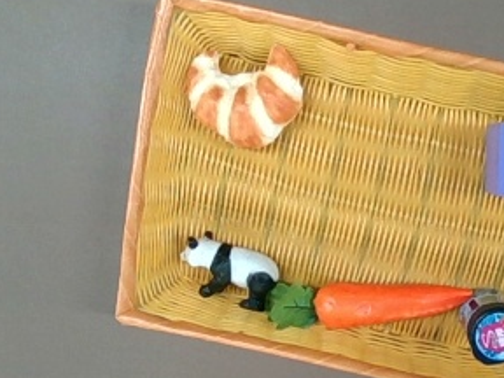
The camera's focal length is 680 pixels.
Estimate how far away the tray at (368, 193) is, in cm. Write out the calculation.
Real size ≈ 28.0 cm
Opposite edges: (326, 364), (397, 41)
Size in pixels = √((397 - 326)² + (364 - 41)²) = 331 px
Distance from the camera = focal length × real size / size in pixels = 680 × 28.0 / 331 = 57.5 cm
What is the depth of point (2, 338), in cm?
66.5
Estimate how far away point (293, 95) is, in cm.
58.4
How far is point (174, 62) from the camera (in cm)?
58.4
